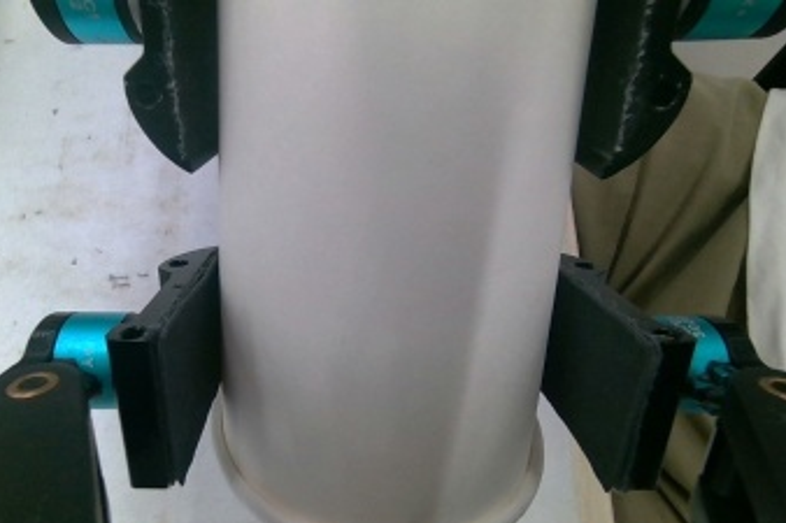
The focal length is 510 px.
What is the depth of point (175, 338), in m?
0.069
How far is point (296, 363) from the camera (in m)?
0.070
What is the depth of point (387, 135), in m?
0.059
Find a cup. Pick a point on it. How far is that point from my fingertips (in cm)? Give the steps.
Where the fingertips would meet: pixel (373, 312), depth: about 11.4 cm
Cup: pixel (384, 233), depth: about 6.2 cm
Forward = object depth - fingertip depth = 6.2 - 11.4 = -5.2 cm
Right of the fingertips: about -0.3 cm
Down from the fingertips: about -1.3 cm
Total distance = sqrt(forward^2 + right^2 + down^2) = sqrt((-5.2)^2 + (-0.3)^2 + (-1.3)^2) = 5.4 cm
